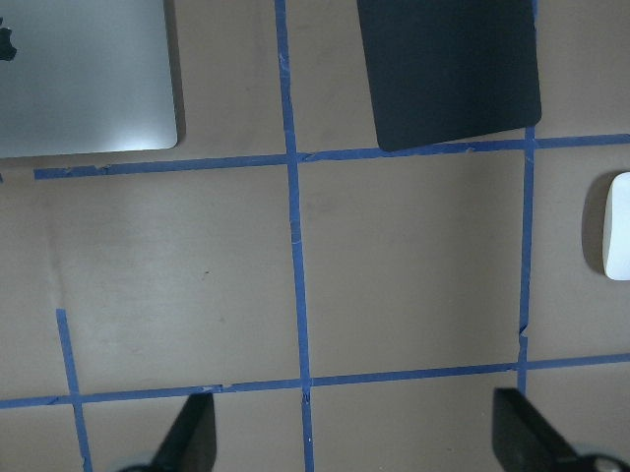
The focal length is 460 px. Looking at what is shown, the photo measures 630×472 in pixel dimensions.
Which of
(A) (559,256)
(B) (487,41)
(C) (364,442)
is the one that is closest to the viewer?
(B) (487,41)

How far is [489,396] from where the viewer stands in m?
0.508

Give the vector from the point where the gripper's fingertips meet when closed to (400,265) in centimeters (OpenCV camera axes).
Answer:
(7.4, -2.8, 31.5)

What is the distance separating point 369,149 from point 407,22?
123 mm

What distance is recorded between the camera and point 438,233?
471mm

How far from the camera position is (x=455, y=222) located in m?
0.470

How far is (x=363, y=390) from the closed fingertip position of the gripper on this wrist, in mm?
361

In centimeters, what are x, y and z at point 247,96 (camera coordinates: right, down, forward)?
(-6.6, -13.3, 43.7)

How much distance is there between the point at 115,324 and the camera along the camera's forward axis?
1.555 feet

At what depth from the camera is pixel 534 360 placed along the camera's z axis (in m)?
0.502

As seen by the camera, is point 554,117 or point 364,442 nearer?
point 554,117

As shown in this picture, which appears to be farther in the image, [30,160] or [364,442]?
[364,442]

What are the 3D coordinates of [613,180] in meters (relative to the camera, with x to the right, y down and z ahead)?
(0.295, -0.055, 0.454)

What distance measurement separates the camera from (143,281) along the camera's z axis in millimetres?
467

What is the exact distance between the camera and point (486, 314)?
1.607 ft

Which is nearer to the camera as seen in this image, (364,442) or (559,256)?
(559,256)

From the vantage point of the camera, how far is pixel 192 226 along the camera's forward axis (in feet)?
1.503

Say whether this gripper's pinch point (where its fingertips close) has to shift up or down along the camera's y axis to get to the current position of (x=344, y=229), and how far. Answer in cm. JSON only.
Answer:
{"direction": "up", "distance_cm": 6.4}

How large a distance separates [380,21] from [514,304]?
31.9cm

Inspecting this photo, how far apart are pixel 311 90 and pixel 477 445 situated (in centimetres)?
43.0

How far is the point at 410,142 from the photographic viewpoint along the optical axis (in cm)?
45.2

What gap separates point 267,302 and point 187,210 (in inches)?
4.86

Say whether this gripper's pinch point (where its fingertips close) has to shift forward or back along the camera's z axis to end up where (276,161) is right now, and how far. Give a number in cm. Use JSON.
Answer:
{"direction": "forward", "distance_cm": 29.0}

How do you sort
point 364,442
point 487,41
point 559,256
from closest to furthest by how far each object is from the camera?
point 487,41 < point 559,256 < point 364,442

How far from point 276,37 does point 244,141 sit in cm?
10.0

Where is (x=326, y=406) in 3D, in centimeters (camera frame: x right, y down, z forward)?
(1.0, 18.7, 50.2)

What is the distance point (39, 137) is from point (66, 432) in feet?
1.028
